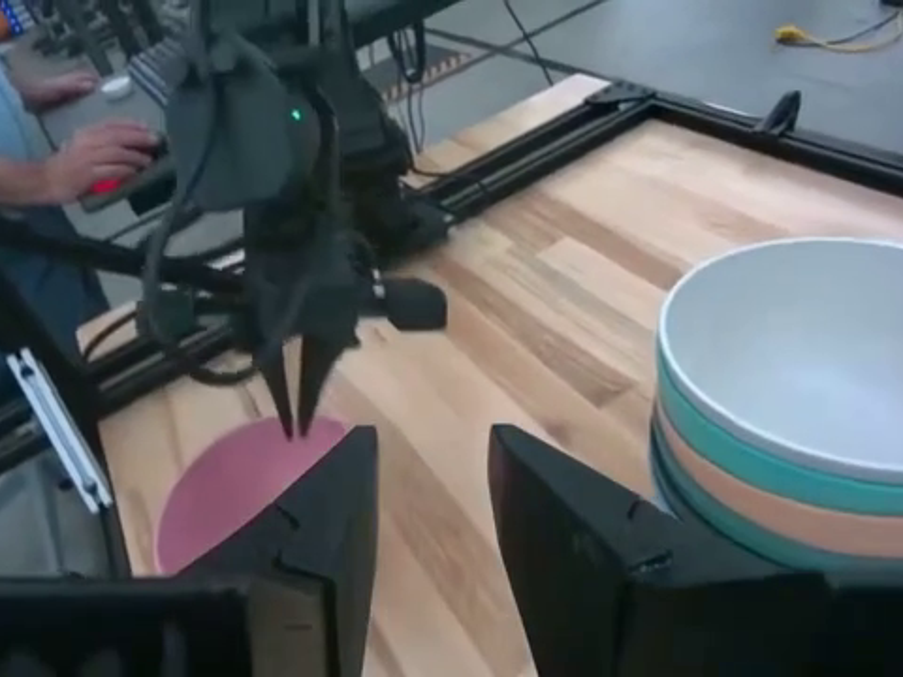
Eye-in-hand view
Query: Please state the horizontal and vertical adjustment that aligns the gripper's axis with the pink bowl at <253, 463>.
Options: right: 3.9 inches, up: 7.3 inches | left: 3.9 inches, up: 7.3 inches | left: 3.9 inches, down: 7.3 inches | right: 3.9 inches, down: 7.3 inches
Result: left: 3.9 inches, down: 7.3 inches
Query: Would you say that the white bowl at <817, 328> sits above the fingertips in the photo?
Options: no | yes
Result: yes
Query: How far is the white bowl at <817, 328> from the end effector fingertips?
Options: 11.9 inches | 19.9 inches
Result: 11.9 inches
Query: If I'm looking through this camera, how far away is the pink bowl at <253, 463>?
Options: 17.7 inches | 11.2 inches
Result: 17.7 inches
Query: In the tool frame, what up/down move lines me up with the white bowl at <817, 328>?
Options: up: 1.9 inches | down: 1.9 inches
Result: down: 1.9 inches
